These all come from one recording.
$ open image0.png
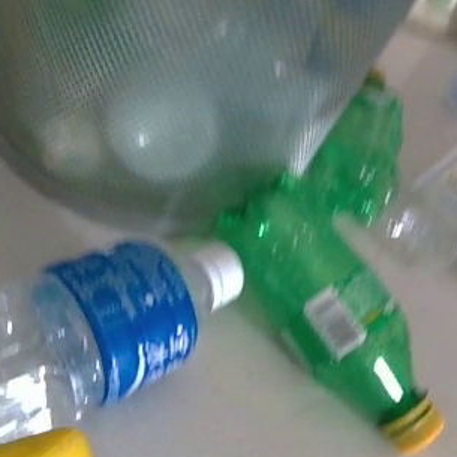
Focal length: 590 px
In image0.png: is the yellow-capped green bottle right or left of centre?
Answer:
Right
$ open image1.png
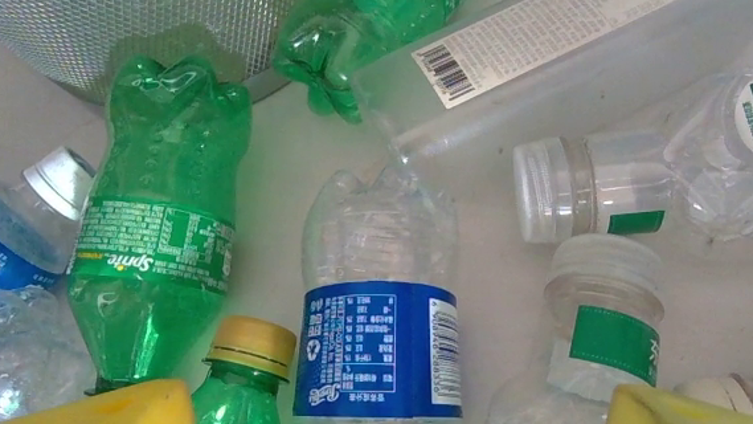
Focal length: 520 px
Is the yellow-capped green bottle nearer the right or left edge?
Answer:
Left
